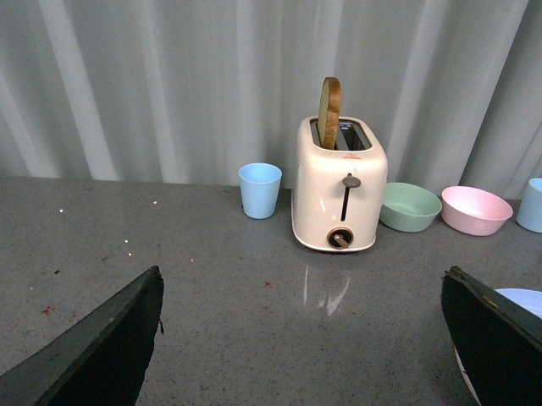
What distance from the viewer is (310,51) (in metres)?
0.596

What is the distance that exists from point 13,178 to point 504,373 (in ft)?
2.967

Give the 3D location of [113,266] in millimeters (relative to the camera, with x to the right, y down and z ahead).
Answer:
(-237, 88, 509)

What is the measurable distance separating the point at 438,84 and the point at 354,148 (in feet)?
0.750

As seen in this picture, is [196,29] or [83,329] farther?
[196,29]

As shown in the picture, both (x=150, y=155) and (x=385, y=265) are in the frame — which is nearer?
(x=385, y=265)

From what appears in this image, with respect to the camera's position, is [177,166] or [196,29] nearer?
[196,29]

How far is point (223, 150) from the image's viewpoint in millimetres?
708

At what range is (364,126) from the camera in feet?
1.985

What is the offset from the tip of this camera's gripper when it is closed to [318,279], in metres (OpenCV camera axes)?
(0.063, 0.085, 0.400)

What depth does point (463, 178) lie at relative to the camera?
728mm

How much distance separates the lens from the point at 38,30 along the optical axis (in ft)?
1.954

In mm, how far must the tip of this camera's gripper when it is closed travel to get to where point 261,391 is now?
305

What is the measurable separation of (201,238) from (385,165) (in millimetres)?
318

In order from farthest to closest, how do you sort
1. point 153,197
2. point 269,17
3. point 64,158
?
1. point 64,158
2. point 153,197
3. point 269,17

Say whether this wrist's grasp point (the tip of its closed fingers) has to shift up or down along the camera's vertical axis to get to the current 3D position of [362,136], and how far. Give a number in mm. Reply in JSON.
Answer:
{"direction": "up", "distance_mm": 140}

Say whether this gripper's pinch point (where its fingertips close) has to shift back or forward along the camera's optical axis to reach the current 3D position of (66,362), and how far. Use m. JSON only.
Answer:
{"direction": "back", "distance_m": 0.039}

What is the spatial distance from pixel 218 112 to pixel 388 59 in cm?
32.9

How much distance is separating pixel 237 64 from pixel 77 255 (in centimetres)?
41.5

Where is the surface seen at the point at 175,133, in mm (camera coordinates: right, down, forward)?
(-190, -150, 675)

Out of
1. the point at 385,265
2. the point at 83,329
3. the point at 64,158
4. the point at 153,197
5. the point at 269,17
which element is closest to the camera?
the point at 83,329

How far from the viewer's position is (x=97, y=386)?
6.8cm

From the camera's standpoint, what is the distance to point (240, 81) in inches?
24.15

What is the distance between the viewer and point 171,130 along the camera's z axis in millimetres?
666

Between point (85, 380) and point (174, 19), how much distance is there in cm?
63.6

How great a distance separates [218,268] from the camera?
0.512m

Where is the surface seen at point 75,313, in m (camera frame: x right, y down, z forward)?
(-0.250, 0.136, 0.431)
